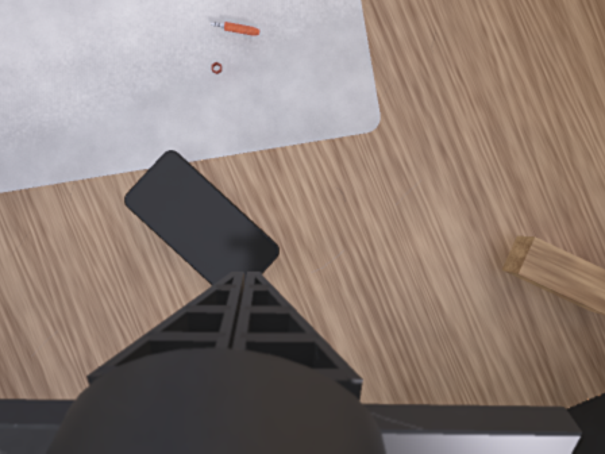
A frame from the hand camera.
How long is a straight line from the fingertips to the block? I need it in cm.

37.5 centimeters

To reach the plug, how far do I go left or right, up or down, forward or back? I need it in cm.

left by 3.2 centimeters / up by 4.9 centimeters / forward by 33.2 centimeters

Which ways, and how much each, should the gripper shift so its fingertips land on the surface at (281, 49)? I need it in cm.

right by 1.1 centimeters / up by 3.1 centimeters / forward by 33.2 centimeters

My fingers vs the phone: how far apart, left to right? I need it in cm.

left by 6.7 centimeters

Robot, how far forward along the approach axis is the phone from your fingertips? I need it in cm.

24.2 centimeters

